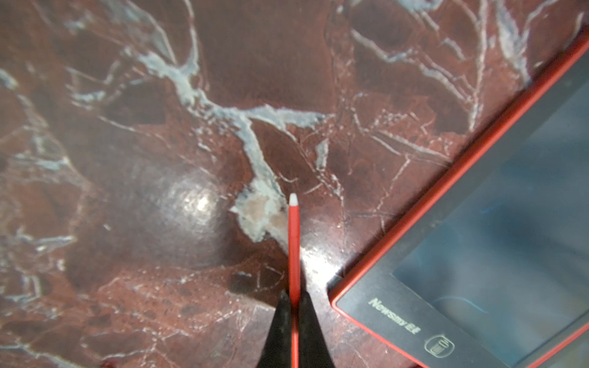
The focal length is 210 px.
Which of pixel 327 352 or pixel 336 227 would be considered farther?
pixel 336 227

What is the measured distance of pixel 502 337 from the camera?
115 mm

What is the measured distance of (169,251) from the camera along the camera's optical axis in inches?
3.20

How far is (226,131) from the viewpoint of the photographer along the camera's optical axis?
0.226 ft

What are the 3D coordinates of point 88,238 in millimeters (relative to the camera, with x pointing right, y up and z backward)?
(-76, -19, -76)

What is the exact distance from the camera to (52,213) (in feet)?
0.237

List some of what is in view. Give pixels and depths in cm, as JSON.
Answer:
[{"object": "red stylus", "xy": [294, 242], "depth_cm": 8.1}]

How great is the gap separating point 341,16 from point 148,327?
5.42 inches

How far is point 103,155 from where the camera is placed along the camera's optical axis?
0.068 metres

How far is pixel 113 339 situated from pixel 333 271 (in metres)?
0.104

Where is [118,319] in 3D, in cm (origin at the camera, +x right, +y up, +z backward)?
(-7.6, -5.6, -9.0)

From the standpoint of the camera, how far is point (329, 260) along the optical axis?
0.091 meters

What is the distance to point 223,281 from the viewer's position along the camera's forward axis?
3.49 inches

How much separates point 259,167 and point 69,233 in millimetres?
73

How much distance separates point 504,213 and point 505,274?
0.034 m

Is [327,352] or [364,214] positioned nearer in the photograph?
[327,352]

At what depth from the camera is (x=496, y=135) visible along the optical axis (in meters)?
0.075

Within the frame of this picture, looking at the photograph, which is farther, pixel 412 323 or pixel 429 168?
pixel 412 323
